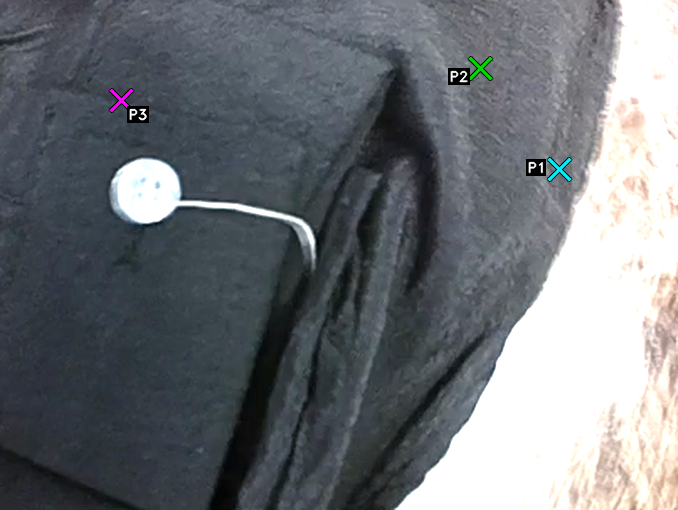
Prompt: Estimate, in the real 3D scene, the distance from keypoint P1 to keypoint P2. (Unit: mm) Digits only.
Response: 27

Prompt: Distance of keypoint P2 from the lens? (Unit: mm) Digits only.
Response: 120

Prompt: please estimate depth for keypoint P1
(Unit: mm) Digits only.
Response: 120

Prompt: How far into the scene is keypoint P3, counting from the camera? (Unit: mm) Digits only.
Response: 104

